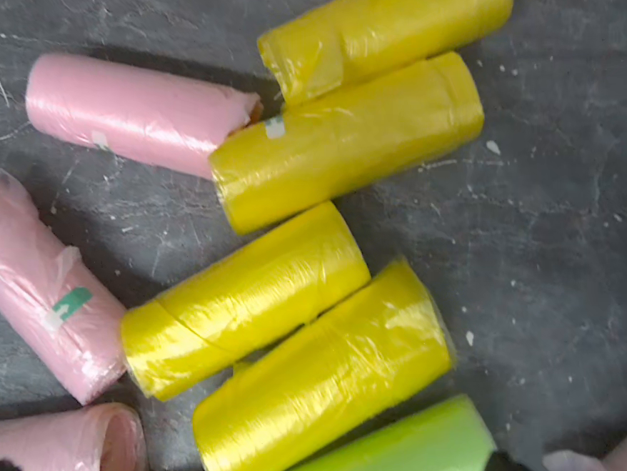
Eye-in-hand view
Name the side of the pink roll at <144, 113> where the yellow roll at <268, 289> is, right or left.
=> right
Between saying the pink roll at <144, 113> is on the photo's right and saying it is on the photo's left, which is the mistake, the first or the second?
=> the first
